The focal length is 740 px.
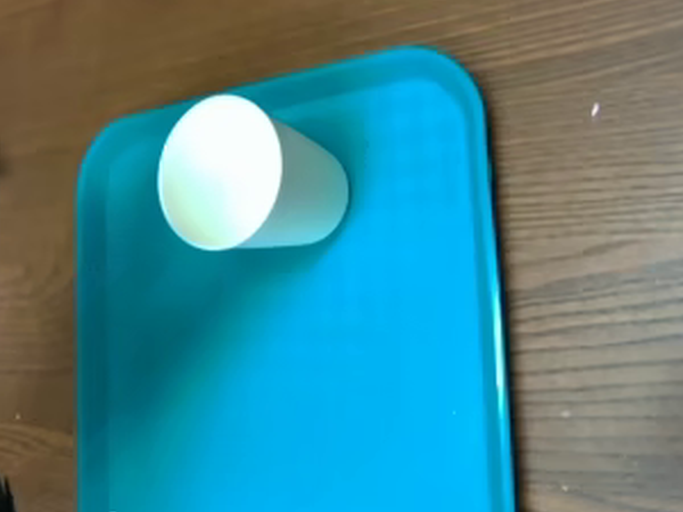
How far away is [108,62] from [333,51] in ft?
0.64

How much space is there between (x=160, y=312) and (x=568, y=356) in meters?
0.27

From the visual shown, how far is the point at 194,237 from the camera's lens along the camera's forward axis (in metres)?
0.37

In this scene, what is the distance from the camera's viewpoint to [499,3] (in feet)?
1.26

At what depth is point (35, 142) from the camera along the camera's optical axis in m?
0.58

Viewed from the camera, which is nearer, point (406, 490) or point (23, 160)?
point (406, 490)

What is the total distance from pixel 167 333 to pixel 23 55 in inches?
10.74

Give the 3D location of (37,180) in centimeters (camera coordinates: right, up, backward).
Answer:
(-23.3, 5.8, -57.2)

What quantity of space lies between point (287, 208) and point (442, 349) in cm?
10.9

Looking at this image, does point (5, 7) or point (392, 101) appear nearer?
point (392, 101)

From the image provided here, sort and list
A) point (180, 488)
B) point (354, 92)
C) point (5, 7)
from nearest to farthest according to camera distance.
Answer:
1. point (354, 92)
2. point (180, 488)
3. point (5, 7)

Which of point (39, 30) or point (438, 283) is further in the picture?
point (39, 30)

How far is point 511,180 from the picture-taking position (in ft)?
1.23

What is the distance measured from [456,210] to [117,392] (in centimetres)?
27.1

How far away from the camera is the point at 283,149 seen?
0.35 m

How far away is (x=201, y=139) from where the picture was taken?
0.37m

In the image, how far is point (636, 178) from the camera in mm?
344

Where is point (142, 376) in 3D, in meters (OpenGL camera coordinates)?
(-0.132, -0.080, -0.496)

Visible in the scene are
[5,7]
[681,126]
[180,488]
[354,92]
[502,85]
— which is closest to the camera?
[681,126]

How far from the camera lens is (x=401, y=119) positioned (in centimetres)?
40.6

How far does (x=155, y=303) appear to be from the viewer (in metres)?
0.49

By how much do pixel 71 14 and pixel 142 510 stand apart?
36.6cm

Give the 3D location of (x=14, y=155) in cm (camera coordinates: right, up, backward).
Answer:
(-25.8, 8.0, -58.9)
